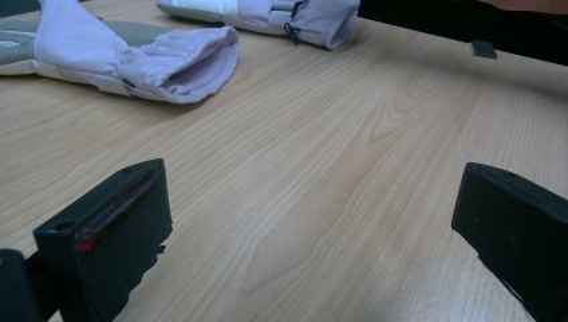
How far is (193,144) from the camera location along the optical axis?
0.193 m

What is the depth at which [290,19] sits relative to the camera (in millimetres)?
310

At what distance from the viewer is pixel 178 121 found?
212 mm

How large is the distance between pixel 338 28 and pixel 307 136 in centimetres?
16.0

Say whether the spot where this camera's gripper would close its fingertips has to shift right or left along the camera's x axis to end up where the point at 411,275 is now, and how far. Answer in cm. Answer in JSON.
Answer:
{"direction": "right", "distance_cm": 4.8}

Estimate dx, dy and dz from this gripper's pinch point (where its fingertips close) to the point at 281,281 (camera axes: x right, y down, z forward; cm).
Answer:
(-1.1, 4.5, 1.3)

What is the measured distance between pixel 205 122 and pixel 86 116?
90mm

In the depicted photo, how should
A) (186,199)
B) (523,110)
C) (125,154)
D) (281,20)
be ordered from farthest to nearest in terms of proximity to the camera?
(281,20), (523,110), (125,154), (186,199)

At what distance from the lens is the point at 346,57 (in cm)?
30.3

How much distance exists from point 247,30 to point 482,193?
0.336 metres

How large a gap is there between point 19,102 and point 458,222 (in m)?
0.299

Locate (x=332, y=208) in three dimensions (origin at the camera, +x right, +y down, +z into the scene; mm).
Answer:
(26, 25, 157)

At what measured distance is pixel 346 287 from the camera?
12.5 centimetres

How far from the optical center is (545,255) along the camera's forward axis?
0.199 ft

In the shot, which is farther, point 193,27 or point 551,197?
point 193,27

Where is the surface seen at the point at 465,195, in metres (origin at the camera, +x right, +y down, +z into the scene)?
(0.052, 0.010, 0.083)

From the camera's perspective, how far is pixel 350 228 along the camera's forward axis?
0.483ft

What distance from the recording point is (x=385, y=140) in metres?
0.202

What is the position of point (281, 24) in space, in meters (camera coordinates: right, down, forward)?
(-0.002, -0.149, 0.316)

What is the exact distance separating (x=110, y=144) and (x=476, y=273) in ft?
0.720

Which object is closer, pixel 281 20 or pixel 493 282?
pixel 493 282

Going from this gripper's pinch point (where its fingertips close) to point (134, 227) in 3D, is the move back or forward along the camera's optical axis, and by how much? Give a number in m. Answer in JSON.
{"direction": "back", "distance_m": 0.042}

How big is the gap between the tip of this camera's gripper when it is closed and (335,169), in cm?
6.9

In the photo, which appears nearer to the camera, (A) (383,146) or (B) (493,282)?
(B) (493,282)

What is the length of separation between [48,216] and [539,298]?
19.4cm

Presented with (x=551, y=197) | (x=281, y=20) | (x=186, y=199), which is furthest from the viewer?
(x=281, y=20)

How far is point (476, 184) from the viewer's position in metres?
0.079
